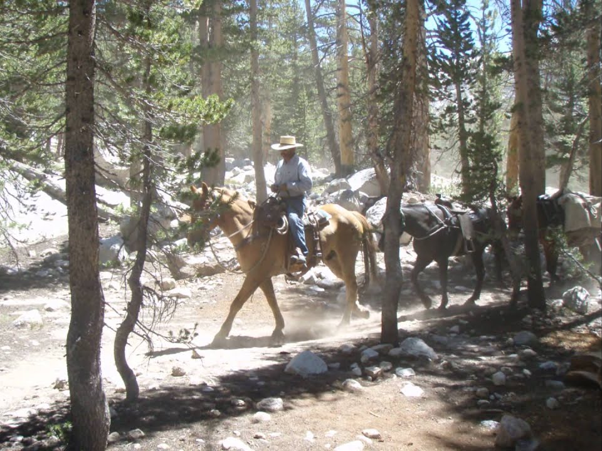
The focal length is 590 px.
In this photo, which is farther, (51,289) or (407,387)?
(51,289)

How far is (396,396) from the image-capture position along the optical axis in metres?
7.28

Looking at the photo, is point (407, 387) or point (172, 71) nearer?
point (172, 71)

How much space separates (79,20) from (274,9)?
1945 cm

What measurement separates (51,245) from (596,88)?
16659 mm

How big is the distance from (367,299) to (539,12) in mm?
6994

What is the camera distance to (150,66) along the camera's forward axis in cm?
637

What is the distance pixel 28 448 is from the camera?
526 cm

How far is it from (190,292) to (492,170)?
729 centimetres

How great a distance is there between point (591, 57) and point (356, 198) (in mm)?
8431

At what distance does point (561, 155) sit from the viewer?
22324 mm

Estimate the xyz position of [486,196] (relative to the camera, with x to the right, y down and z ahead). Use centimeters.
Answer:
(376, -59, 1221)

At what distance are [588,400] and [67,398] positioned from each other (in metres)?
5.87

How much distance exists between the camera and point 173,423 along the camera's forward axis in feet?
20.0

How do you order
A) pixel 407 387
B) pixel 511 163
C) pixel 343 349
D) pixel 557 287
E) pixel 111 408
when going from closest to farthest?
pixel 111 408
pixel 407 387
pixel 343 349
pixel 557 287
pixel 511 163

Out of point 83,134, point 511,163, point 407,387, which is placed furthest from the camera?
point 511,163

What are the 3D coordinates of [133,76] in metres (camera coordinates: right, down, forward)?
(-1.61, -1.43, 5.63)

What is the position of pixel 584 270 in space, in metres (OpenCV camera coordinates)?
(5.51, 0.89, 11.87)

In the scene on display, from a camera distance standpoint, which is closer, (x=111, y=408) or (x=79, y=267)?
(x=79, y=267)

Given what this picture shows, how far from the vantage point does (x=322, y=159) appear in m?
60.1

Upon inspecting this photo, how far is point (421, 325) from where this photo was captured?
10981 millimetres

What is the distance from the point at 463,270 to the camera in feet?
53.7

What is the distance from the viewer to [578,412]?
6483 mm
